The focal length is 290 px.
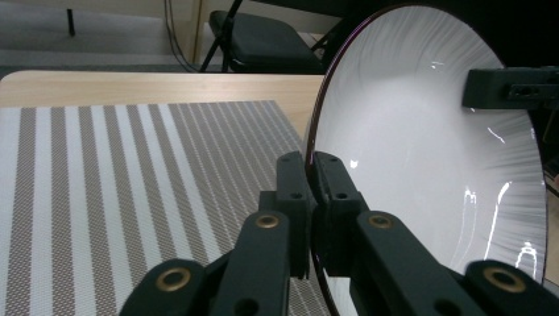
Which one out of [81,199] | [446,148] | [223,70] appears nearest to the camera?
[446,148]

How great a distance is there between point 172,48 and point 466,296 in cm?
177.3

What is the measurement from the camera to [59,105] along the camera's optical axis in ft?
0.962

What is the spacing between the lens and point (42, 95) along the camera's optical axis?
0.295 metres

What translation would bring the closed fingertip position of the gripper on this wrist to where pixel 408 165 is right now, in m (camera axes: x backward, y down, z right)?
(-0.065, -0.002, 0.070)

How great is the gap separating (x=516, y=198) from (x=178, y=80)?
1.228 ft

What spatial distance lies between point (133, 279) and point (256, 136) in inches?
8.03

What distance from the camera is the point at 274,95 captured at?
434 mm

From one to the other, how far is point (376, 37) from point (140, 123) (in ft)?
0.858

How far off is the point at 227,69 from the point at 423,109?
0.911 m

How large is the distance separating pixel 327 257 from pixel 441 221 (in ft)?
0.445

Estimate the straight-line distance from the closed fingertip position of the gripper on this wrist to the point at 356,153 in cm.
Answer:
6.0

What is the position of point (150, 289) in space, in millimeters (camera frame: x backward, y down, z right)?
(-53, 25, -24)

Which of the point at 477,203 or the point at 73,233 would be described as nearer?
the point at 477,203

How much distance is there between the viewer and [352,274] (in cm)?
7.8

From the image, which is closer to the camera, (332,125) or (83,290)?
(332,125)

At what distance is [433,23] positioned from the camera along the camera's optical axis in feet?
0.535

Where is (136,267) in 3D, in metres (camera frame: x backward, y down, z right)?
(-0.213, 0.083, -0.107)

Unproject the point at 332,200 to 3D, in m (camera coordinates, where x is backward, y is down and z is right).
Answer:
(-0.077, 0.012, 0.015)

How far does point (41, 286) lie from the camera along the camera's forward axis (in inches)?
7.40

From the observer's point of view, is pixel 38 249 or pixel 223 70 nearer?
pixel 38 249

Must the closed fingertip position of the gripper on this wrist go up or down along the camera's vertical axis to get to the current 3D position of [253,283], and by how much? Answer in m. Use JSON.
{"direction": "down", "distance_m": 0.017}

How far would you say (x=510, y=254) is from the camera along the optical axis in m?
0.175

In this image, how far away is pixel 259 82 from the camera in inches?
17.52

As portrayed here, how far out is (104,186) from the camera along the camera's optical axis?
24.9 centimetres

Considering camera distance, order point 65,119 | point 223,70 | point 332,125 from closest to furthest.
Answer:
1. point 332,125
2. point 65,119
3. point 223,70

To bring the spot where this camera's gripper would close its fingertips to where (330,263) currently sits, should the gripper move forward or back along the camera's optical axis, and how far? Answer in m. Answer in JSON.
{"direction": "back", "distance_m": 0.034}
